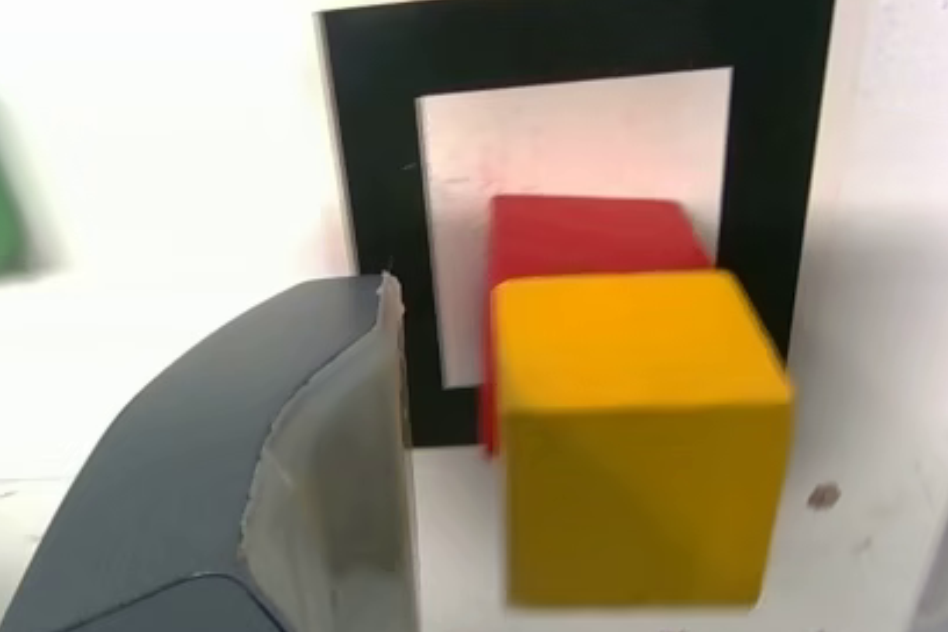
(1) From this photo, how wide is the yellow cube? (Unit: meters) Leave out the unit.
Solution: 0.039
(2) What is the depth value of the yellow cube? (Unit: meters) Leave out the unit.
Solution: 0.127
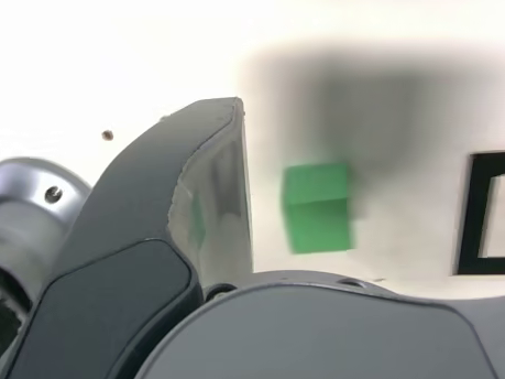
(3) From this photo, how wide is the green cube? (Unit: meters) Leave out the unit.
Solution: 0.037
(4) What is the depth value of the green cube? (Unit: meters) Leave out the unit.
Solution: 0.256
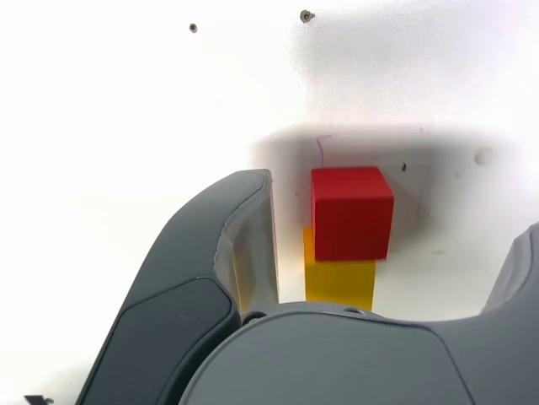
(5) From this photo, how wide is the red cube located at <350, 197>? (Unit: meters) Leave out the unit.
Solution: 0.041
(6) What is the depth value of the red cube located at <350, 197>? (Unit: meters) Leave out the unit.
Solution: 0.167
